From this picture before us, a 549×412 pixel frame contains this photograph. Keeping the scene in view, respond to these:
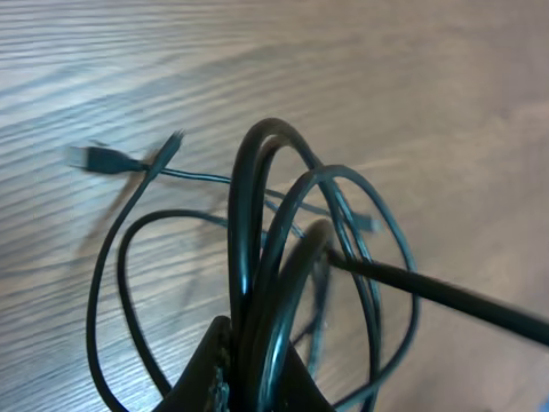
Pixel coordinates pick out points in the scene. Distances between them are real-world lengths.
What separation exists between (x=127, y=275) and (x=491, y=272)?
0.454 metres

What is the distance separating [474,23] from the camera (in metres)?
0.473

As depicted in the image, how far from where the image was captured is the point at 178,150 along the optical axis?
280 millimetres

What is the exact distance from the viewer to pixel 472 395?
0.477 m

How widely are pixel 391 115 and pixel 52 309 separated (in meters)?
0.356

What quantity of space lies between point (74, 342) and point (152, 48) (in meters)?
0.216

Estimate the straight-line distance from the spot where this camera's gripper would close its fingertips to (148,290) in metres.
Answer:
0.197

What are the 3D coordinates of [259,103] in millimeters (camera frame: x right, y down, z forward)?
(-14, -87, 316)

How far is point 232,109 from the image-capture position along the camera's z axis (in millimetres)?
303

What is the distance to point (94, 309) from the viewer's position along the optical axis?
0.819 ft

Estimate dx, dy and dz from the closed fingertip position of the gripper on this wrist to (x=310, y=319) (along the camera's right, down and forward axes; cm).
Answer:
(3.9, 7.1, 25.0)

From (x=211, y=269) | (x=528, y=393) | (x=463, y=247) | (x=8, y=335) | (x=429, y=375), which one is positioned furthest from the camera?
(x=528, y=393)

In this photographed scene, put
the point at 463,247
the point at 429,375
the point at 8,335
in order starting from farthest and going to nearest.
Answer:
the point at 463,247 > the point at 429,375 > the point at 8,335

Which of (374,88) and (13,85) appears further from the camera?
(374,88)

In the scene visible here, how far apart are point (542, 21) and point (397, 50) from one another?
318 millimetres

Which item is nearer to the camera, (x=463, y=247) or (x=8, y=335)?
(x=8, y=335)

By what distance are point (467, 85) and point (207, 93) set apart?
0.343 metres

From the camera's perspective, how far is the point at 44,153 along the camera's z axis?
0.766ft

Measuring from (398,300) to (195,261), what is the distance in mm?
236

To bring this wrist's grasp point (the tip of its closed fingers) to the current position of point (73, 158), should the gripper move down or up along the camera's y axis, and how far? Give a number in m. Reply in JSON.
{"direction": "up", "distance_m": 0.066}

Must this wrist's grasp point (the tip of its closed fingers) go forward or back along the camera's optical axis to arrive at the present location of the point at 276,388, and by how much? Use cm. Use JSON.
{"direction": "back", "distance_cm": 2.6}

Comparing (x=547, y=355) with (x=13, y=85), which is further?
(x=547, y=355)

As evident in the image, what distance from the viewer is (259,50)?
31.6 cm

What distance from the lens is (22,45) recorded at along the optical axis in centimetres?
22.7

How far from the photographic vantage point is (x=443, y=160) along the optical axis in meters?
0.443

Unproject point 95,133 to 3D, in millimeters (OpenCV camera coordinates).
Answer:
(-124, -50, 250)

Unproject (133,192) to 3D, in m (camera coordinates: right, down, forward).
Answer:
(-0.102, -0.010, 0.263)
